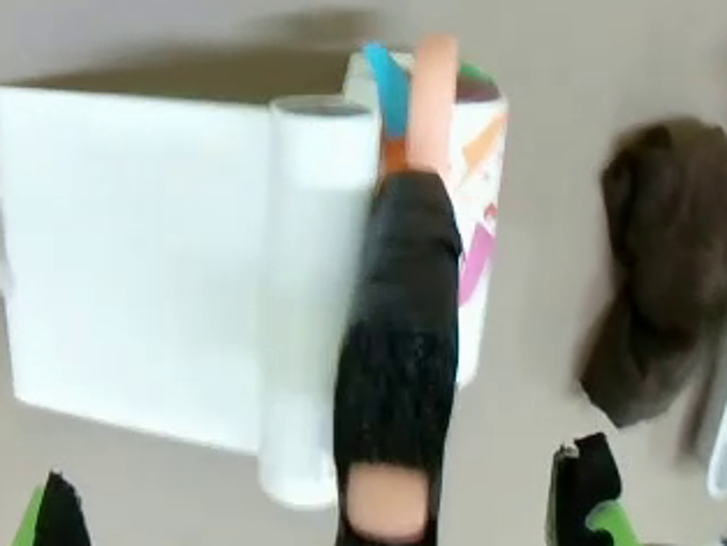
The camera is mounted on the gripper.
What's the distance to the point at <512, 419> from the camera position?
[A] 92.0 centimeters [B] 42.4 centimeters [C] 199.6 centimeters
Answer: B
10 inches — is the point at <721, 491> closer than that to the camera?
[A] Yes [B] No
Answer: B
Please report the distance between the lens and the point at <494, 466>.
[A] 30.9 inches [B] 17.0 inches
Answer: B
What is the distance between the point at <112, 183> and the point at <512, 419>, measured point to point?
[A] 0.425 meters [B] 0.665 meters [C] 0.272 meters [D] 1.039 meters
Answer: C
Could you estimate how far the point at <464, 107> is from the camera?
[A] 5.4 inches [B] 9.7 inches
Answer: B
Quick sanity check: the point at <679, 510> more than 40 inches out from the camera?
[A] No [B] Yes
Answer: A
